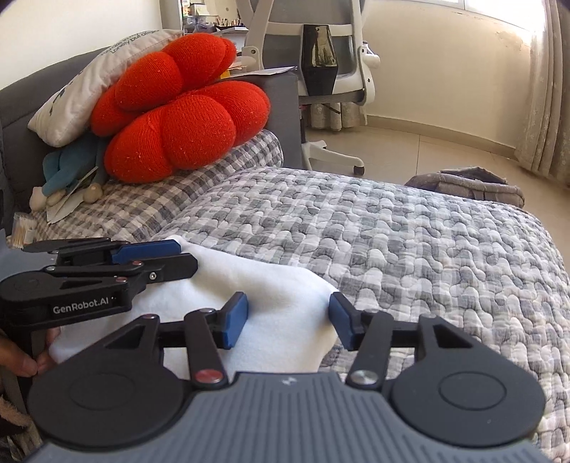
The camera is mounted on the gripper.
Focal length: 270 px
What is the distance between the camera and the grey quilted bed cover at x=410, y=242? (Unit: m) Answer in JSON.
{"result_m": 0.247}
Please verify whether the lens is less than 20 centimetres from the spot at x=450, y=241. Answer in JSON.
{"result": false}
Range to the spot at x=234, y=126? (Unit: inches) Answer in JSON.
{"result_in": 16.5}
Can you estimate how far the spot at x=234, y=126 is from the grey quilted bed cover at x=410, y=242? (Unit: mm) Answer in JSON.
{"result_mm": 336}
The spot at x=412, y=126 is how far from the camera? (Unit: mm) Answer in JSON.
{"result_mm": 1725}
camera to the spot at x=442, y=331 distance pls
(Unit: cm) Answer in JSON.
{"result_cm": 7.1}
